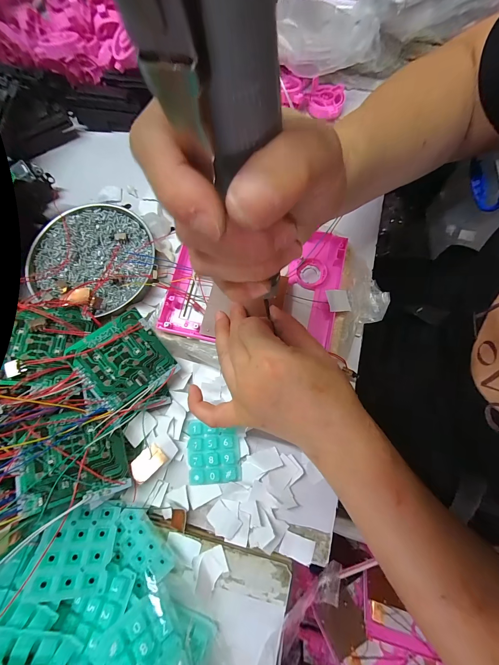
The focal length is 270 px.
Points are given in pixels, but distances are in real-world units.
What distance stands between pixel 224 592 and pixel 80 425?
18.4 cm

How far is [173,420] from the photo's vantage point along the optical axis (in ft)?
0.875

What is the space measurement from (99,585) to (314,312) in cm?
27.9

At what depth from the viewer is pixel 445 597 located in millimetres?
175

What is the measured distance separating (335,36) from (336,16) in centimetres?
2.1

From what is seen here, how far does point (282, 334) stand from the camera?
0.743ft

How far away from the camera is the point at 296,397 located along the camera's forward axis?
0.608 ft

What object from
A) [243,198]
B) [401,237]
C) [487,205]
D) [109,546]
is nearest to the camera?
[243,198]

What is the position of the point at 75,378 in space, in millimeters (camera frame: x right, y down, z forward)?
(-149, 39, 234)

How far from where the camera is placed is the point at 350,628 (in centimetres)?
49.3

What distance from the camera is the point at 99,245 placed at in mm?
317

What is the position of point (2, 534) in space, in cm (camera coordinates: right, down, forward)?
(-16.9, 13.8, 18.7)

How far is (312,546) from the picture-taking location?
248 mm

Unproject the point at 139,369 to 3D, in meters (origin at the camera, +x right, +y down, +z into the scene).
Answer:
(-0.103, 0.035, 0.256)

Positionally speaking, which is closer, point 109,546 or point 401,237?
point 109,546

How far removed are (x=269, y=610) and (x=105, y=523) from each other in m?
0.151

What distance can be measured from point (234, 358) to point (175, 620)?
203mm

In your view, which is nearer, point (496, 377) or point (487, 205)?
point (496, 377)

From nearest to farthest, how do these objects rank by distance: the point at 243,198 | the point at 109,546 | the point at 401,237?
the point at 243,198 → the point at 109,546 → the point at 401,237

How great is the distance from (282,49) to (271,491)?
48.0 cm

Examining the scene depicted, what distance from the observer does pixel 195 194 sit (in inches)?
3.58

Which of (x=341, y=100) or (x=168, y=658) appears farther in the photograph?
(x=341, y=100)

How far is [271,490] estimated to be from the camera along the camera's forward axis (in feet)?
0.821
